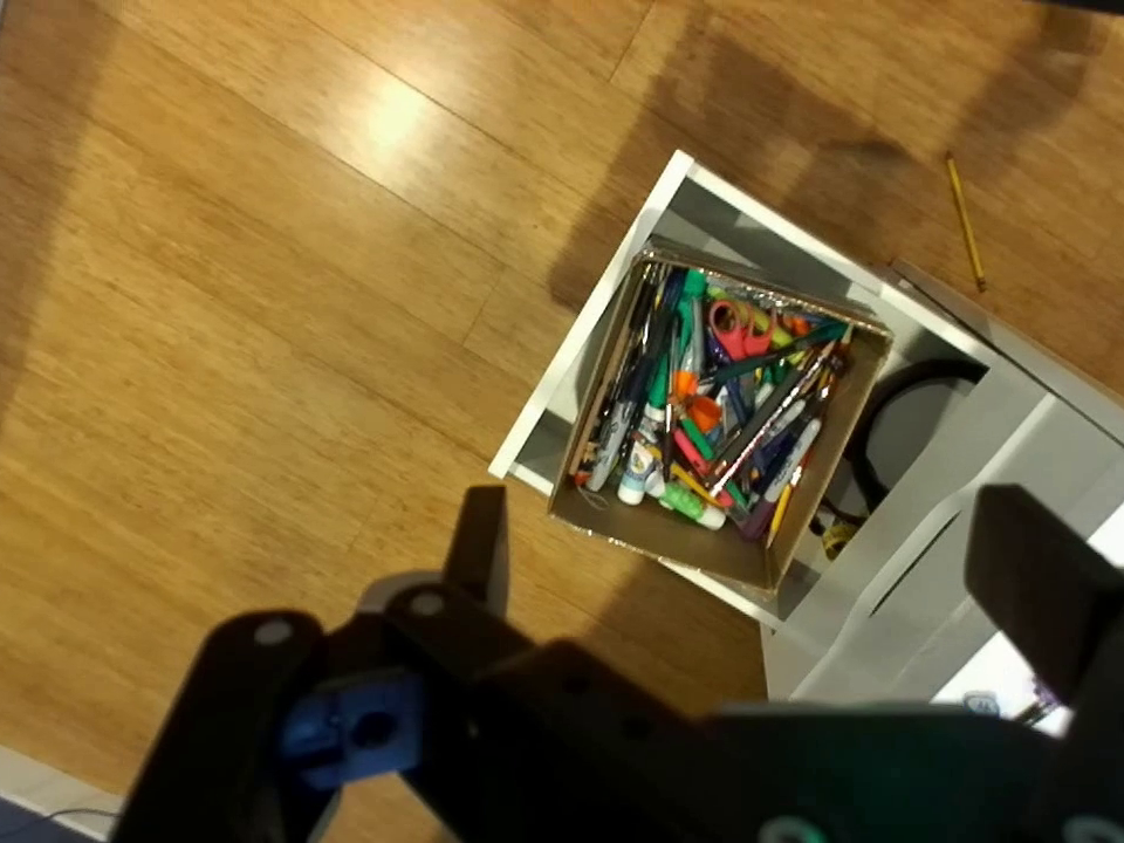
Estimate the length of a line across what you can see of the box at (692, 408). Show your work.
Physical size ≈ 21.1 cm
Edge pixels: (592, 372), (837, 462)
Size in pixels = √((837 - 592)² + (462 - 372)²) = 261 px
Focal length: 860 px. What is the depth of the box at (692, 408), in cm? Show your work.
Distance from the camera = focal length · physical size / size in pixels = 860 · 21.1 / 261 = 69.5 cm
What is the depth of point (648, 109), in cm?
114.7
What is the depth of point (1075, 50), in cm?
105.1
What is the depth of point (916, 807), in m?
0.083
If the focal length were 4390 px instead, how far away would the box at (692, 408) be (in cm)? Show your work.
Distance from the camera = focal length · physical size / size in pixels = 4390 · 21.1 / 261 = 354.9 cm
